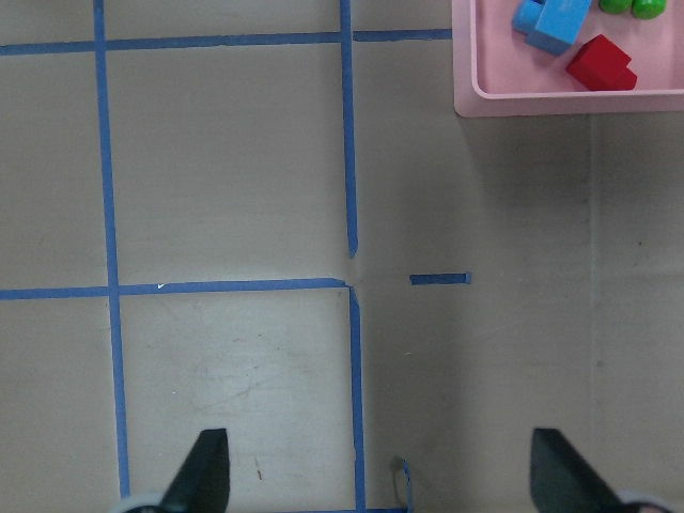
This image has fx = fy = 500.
What left-right shift would put the TCP in line with the blue block located at (550, 20)? Answer: right 17.1 centimetres
vertical offset, wrist-cam image, gripper line to the red block located at (602, 63) Answer: up 20.1 centimetres
How far do I shift left or right to line up with the red block located at (602, 63)? Answer: right 22.0 centimetres
